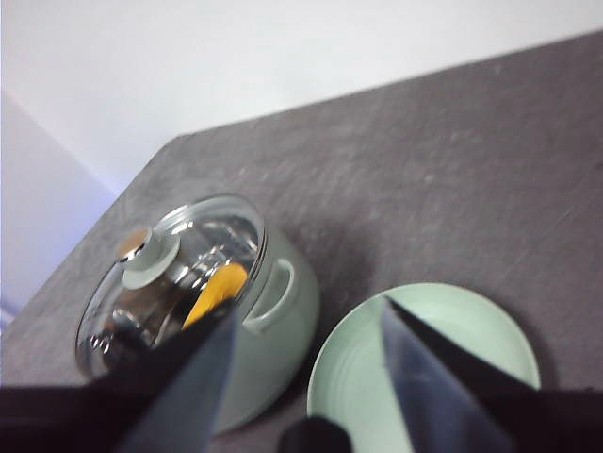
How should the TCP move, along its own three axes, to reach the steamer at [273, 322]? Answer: 31mm left, 143mm down and 204mm forward
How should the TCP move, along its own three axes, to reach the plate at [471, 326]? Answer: 147mm right, 152mm down and 211mm forward
